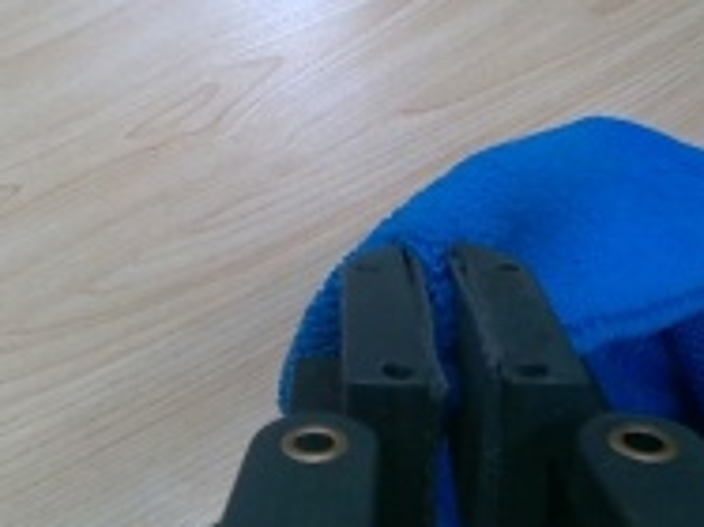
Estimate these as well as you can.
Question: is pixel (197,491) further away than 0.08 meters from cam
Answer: yes

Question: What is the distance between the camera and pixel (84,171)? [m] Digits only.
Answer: 0.257

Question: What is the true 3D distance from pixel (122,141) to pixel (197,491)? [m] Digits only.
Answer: 0.125

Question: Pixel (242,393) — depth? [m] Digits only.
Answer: 0.208

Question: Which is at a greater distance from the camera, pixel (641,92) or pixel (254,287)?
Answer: pixel (641,92)

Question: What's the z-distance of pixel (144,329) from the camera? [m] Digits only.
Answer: 0.220

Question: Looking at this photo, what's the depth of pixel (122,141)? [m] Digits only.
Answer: 0.265

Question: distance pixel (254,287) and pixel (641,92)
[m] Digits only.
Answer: 0.150

